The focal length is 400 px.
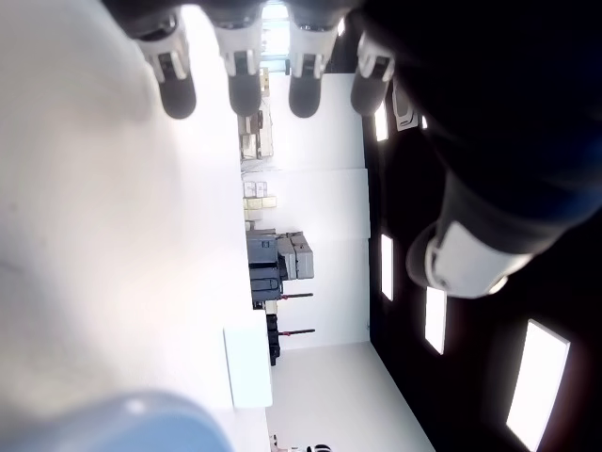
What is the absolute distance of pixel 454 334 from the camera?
2908 mm

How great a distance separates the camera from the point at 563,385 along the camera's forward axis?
1.84 meters

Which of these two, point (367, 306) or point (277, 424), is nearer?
point (277, 424)

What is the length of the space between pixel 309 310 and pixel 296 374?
0.74 m

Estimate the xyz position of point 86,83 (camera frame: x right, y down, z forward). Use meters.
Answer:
(-0.045, -0.032, 0.068)

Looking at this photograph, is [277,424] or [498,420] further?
[277,424]

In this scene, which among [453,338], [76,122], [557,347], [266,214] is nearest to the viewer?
[76,122]

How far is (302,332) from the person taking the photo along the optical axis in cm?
432.3

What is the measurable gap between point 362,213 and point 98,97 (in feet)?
13.39

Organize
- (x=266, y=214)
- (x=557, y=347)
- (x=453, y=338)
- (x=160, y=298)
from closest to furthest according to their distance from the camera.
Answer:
(x=160, y=298) → (x=557, y=347) → (x=453, y=338) → (x=266, y=214)

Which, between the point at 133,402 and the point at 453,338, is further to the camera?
the point at 453,338

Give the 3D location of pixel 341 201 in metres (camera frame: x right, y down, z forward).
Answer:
(0.431, -0.330, 4.026)

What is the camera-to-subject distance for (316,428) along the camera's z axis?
10.349 feet

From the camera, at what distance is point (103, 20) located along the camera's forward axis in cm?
7.2

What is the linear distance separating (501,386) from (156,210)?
2.82 meters

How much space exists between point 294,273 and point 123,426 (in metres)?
3.38

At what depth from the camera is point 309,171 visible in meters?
3.92

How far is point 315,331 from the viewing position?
435.5 centimetres

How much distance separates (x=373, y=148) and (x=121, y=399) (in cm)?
400.0

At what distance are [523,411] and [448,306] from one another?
119.0cm

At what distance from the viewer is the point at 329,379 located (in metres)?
3.79

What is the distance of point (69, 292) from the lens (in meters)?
0.06

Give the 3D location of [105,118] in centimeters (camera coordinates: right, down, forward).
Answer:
(-4.5, -2.7, 8.0)
